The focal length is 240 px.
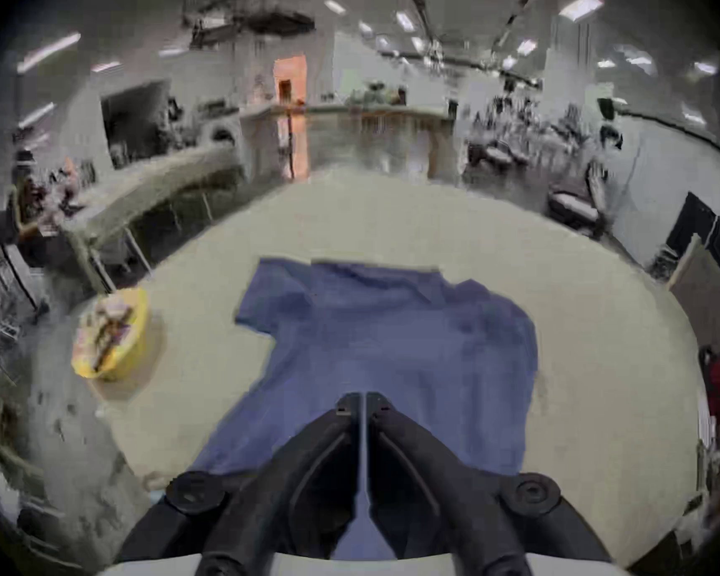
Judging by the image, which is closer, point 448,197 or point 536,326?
point 536,326

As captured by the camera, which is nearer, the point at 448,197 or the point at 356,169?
the point at 448,197

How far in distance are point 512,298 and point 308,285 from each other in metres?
0.39

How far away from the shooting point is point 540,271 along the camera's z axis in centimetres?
46.9

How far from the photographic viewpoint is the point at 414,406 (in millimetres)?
237

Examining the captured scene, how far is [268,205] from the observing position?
26.66 inches

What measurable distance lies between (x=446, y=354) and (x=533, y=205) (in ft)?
9.11

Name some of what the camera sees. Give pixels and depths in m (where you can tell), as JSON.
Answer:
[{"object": "green table cover", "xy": [592, 360]}, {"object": "shirt", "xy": [379, 351], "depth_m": 0.317}, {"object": "yellow bowl", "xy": [111, 335]}]

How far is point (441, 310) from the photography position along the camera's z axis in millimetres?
372

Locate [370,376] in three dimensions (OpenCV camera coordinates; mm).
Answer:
(13, 112, 287)

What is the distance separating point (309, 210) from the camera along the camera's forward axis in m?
0.64

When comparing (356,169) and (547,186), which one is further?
(547,186)

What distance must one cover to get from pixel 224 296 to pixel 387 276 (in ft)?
1.00

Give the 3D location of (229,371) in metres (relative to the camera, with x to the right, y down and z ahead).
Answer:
(-0.182, 0.115, 0.287)

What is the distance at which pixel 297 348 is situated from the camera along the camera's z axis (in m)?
0.32

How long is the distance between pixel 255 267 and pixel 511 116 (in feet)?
12.68

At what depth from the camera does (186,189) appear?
1062 mm

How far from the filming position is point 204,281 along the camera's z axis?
1.387 feet
